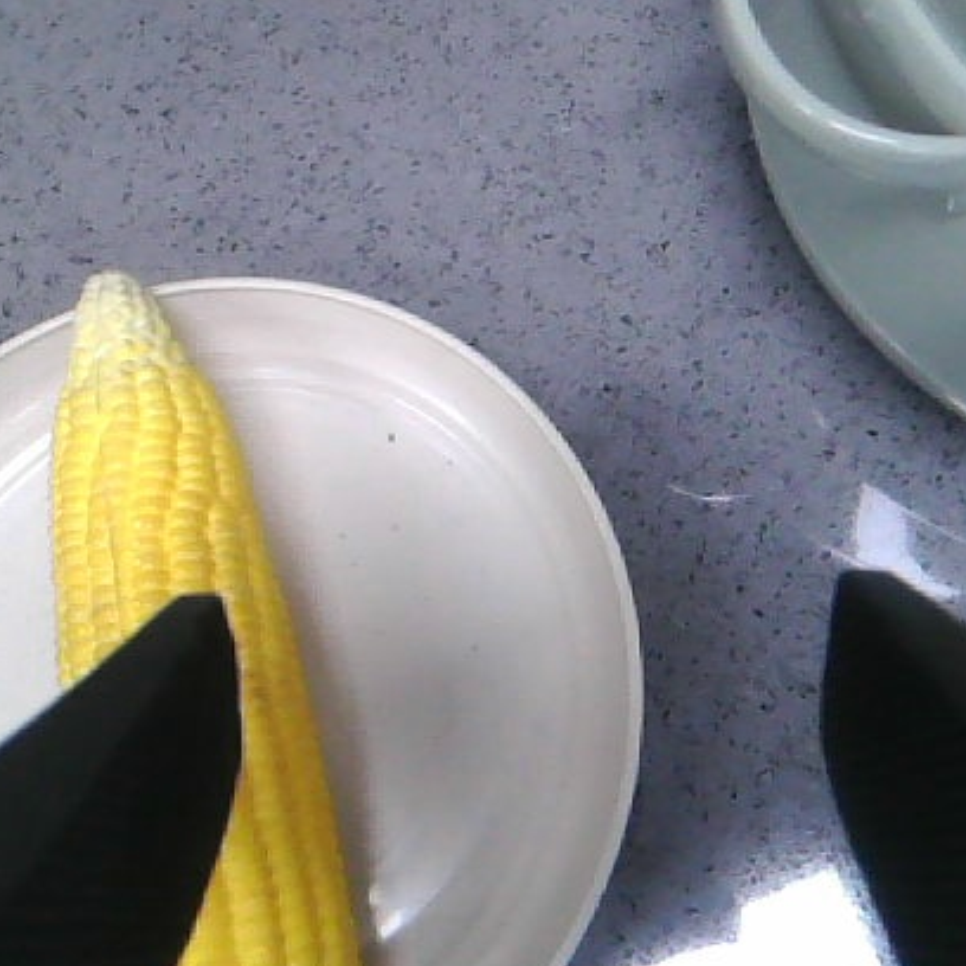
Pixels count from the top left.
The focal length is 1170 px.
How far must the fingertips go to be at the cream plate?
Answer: 7 inches
